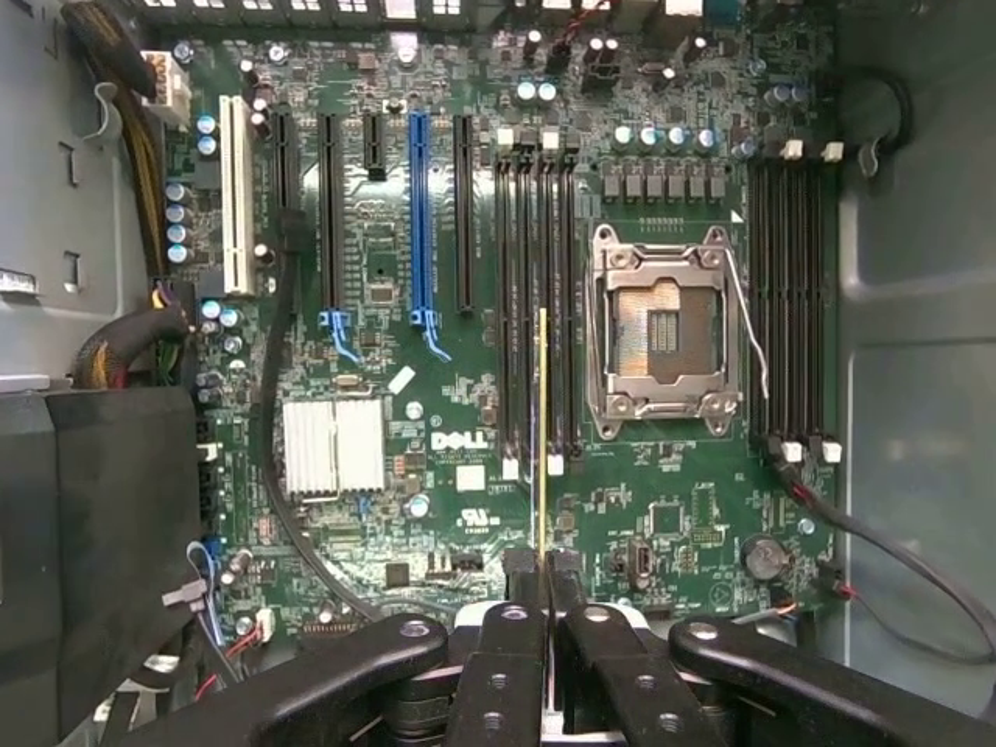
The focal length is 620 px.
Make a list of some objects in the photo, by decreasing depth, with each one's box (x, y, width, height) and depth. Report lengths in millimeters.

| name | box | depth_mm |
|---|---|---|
| green computer motherboard | [167, 17, 666, 620] | 304 |
| white heatsink | [335, 398, 49, 94] | 282 |
| white heatsink | [282, 402, 56, 93] | 280 |
| black cable | [834, 65, 81, 91] | 268 |
| black cable | [260, 210, 123, 411] | 260 |
| black cable | [129, 635, 73, 56] | 250 |
| black cable | [154, 689, 25, 30] | 248 |
| black cable | [100, 691, 40, 56] | 228 |
| black cable | [61, 0, 106, 275] | 214 |
| black cable | [72, 303, 118, 86] | 210 |
| black cable | [196, 612, 45, 74] | 196 |

